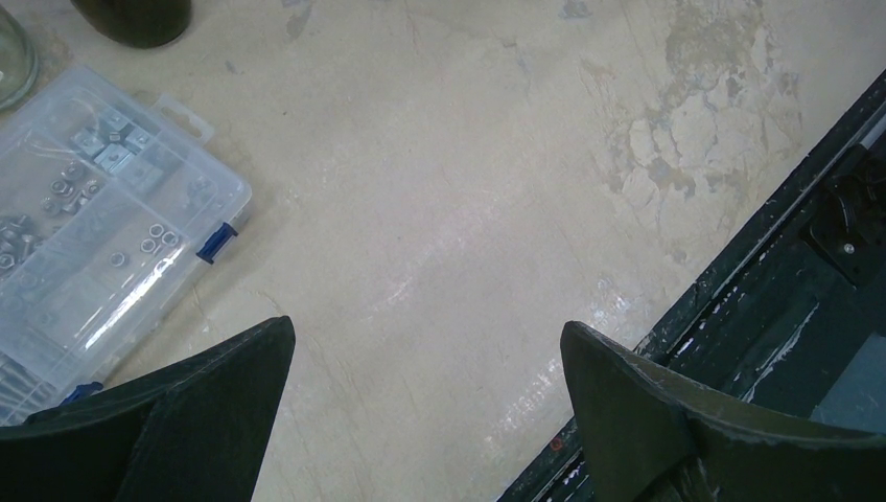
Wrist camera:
I want to know the distance between the gripper fingertips and the bottle @ (142, 23). (in m) Leave out the unit. -> 0.319
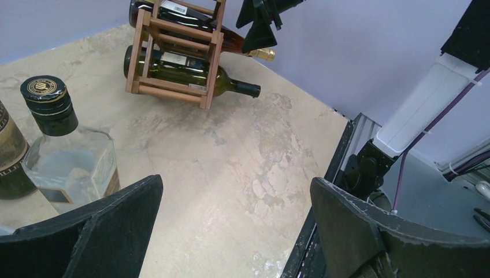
I want to know the distance between the gripper fingertips and the wine bottle @ (174, 68). (in m) Leave out the unit. -> 0.431
